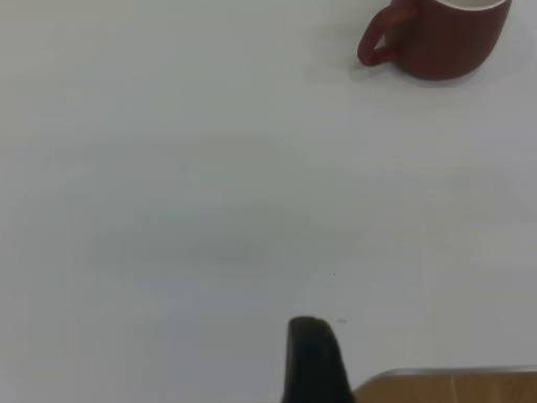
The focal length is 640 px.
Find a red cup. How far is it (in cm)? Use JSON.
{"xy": [442, 22], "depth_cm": 50.0}
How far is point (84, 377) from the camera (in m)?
0.467
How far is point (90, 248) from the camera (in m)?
0.510
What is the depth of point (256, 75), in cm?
57.6
